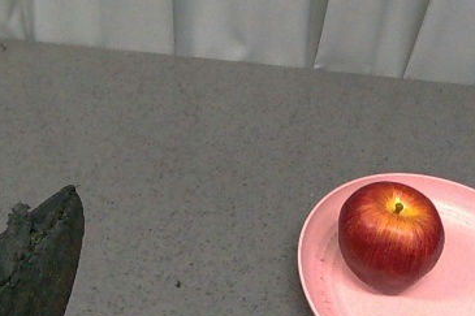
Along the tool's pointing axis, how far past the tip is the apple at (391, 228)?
Around 8.2 in
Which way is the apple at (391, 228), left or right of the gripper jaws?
Right
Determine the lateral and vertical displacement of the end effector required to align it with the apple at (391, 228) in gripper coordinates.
Right 3.8 in; down 7.8 in
